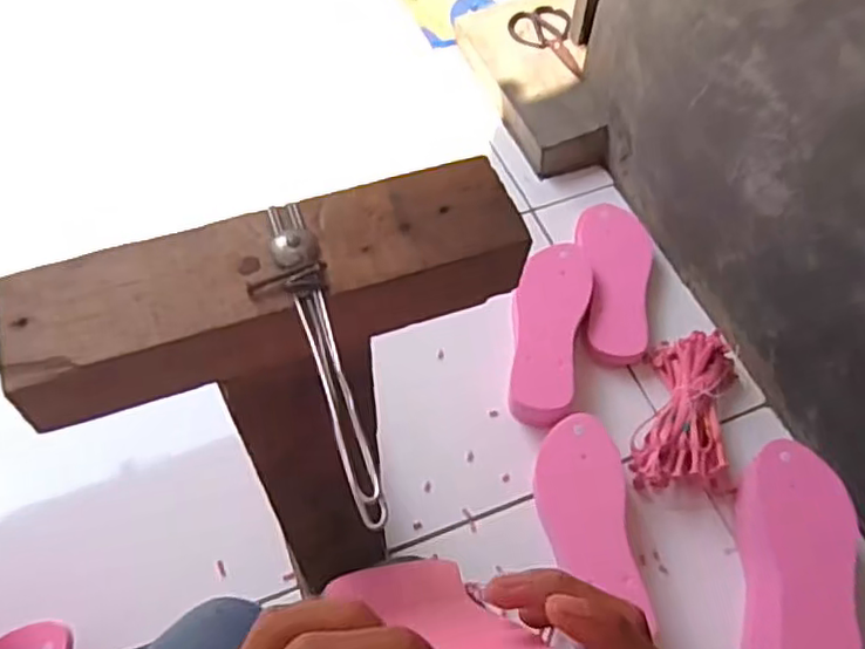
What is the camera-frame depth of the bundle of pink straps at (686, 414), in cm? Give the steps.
Edge pixels: (698, 330), (694, 486)
Physical size across the view ~ 18.9 cm
Size in the image = sqrt((698 - 694)**2 + (486 - 330)**2) = 156 px
Focal length ~ 720 px
Depth = focal length * physical size / size in the image = 720 * 18.9 / 156 = 87.2 cm
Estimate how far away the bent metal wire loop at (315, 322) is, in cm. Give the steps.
Edge pixels: (281, 207), (366, 527)
Physical size across the view ~ 12.5 cm
Size in the image = sqrt((366 - 281)**2 + (527 - 207)**2) = 331 px
Depth = focal length * physical size / size in the image = 720 * 12.5 / 331 = 27.2 cm
